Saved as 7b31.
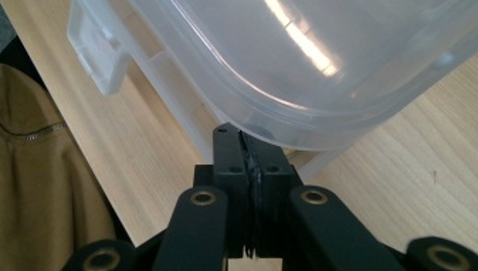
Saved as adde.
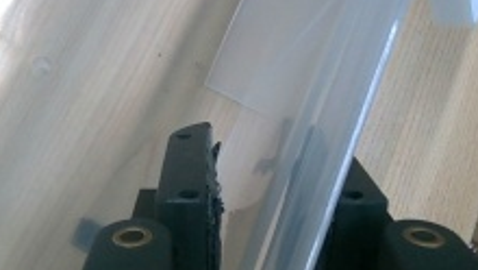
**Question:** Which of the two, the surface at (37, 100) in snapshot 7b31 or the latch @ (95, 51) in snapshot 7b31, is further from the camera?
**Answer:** The surface at (37, 100) in snapshot 7b31 is more distant.

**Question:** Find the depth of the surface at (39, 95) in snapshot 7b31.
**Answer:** 32.1 cm.

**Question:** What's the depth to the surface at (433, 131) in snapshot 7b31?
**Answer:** 24.8 cm.

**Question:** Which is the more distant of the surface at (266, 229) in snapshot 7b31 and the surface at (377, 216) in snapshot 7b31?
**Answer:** The surface at (377, 216) in snapshot 7b31 is further.

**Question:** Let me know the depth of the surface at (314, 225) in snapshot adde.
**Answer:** Somewhere near 8.1 cm.

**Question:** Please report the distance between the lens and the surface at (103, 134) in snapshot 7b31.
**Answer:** The camera is 26.7 cm from the surface at (103, 134) in snapshot 7b31.

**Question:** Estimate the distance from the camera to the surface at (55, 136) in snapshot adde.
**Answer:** Depth: 15.7 cm.

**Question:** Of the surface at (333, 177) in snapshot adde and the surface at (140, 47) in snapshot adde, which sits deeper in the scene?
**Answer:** The more distant is the surface at (140, 47) in snapshot adde.

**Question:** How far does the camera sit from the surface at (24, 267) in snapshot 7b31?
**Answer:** 23.4 cm, roughly.

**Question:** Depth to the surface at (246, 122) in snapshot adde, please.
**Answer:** It's roughly 17.3 cm from the lens.

